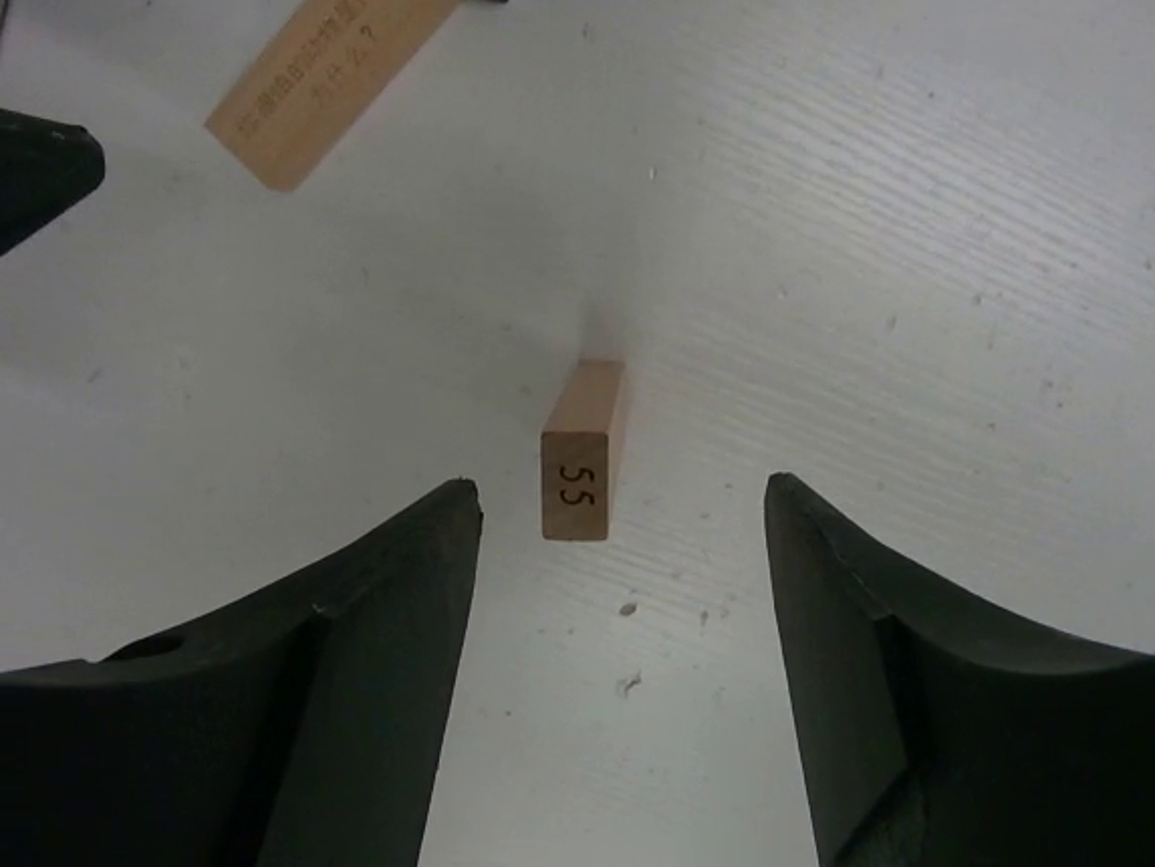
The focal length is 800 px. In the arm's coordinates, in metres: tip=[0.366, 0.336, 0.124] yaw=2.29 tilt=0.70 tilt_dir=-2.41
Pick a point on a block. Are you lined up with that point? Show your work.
Block: at (589, 418)
Going straight down, the gripper lands at: (637, 401)
Gap right in the image: about -0.008 m
Gap up in the image: about 0.009 m (as if seen from straight overhead; perspective puts the point's pixel below the landing spot)
Image right, in the arm's axes = (cos(yaw), sin(yaw)) = (cos(2.29), sin(2.29)) = (-0.659, 0.752)
Image up, in the arm's axes = (-sin(yaw), cos(yaw)) = (-0.752, -0.659)
Move = gap right * image right + gap up * image up = -0.008 * (-0.659, 0.752) + 0.009 * (-0.752, -0.659) = (-0.001, -0.012) m
Target = tip + move = (0.366, 0.336) + (-0.001, -0.012) = (0.365, 0.324) m
Distance to move = sqrt((-0.001)^2 + (-0.012)^2) = 0.012 m
Lined up (within 0.02 m)? 0.012 < 0.02, so yes
